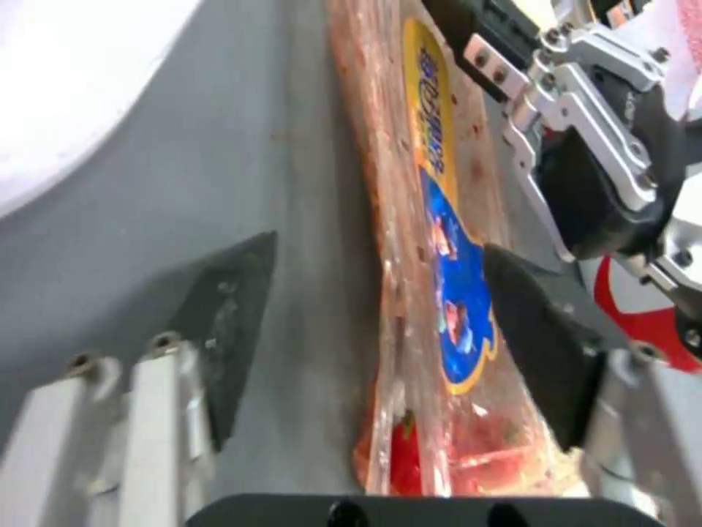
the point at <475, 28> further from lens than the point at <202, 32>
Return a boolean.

true

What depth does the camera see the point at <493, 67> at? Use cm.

about 16.7 cm

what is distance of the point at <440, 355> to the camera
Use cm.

about 13.4 cm

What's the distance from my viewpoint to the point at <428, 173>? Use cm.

about 15.3 cm

